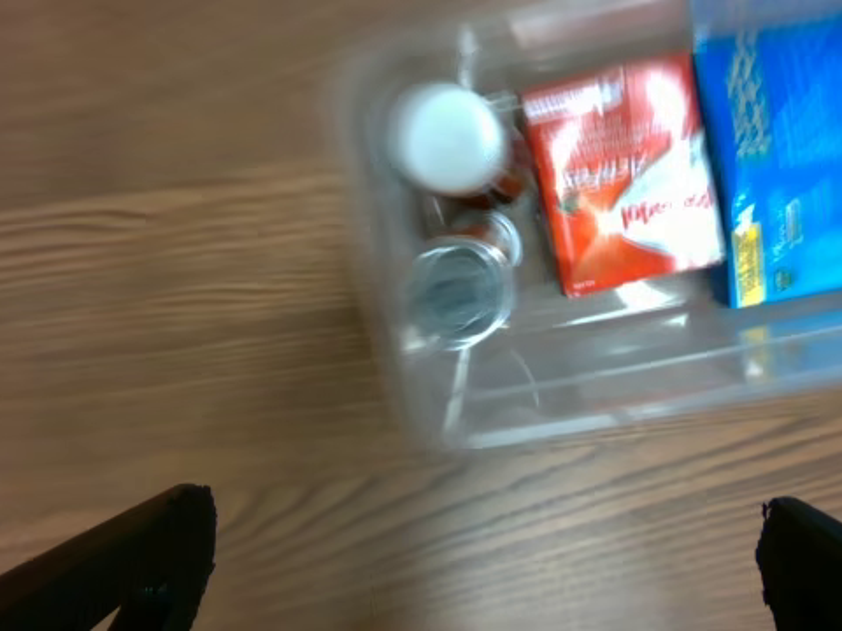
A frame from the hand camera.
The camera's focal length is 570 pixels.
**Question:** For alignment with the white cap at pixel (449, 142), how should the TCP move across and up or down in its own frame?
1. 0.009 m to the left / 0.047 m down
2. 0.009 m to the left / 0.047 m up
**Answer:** 2

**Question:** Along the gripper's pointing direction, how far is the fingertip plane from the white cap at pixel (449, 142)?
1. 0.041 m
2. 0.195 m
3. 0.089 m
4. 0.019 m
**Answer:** 3

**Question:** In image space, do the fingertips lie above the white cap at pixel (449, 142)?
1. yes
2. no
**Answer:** 2

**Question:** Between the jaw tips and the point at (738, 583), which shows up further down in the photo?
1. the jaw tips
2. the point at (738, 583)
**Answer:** 2

